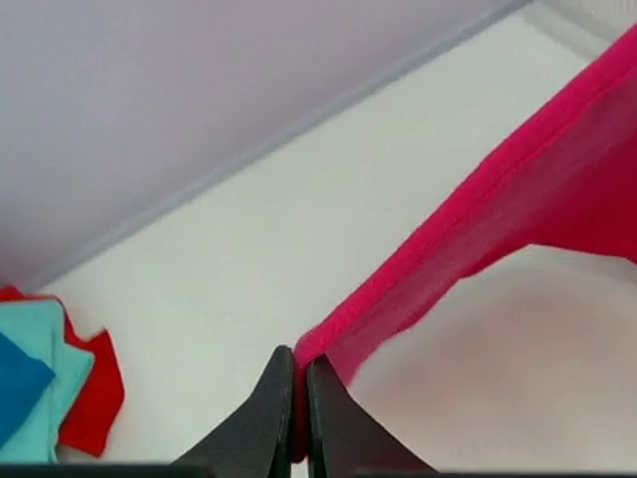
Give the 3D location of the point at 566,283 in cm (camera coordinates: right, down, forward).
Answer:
(25.4, 4.6, 62.4)

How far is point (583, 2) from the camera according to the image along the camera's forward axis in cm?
85.8

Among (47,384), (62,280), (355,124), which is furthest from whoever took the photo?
(355,124)

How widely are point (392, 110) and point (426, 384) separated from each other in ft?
1.299

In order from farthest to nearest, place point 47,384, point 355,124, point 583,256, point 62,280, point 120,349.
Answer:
point 355,124 → point 62,280 → point 120,349 → point 583,256 → point 47,384

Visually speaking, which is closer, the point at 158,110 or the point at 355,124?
the point at 158,110

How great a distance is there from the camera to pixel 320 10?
2.525 feet

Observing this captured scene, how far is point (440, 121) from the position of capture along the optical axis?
800 mm

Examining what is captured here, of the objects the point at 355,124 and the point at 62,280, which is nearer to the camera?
the point at 62,280

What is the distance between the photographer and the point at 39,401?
0.571 meters

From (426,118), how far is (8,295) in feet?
1.895

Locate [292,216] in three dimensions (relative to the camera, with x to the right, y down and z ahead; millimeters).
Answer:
(-33, -27, 757)

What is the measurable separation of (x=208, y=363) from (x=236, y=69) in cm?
35.8

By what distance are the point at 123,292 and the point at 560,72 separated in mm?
625

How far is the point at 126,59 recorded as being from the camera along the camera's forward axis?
0.676 meters

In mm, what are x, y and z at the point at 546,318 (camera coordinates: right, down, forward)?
(227, 80, 604)

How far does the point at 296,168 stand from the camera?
0.804 metres

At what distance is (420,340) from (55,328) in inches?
15.40

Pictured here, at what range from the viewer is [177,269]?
0.742 m

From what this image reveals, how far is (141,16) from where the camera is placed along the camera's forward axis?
0.656m

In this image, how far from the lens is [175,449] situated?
1.969ft

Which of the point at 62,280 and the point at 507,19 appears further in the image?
the point at 507,19

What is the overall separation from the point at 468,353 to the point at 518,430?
8.9 cm
